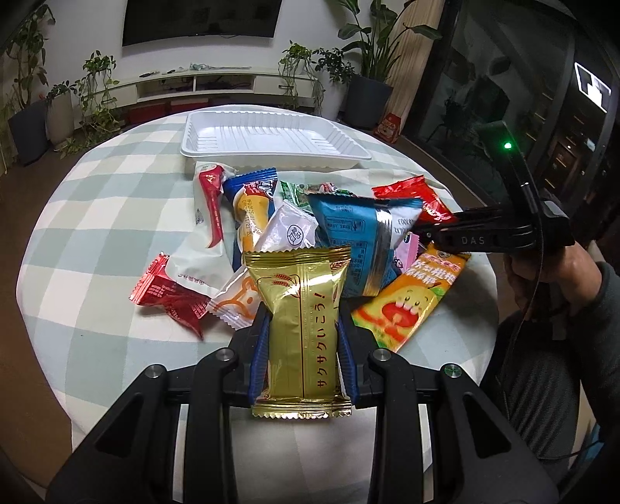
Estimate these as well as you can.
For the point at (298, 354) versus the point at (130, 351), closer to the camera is the point at (298, 354).
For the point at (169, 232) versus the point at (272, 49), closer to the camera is the point at (169, 232).
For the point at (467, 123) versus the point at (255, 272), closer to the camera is the point at (255, 272).
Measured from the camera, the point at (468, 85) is 160.4 centimetres away.
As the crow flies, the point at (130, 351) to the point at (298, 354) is 11.8 centimetres.
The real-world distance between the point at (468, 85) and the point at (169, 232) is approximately 289.1 centimetres.
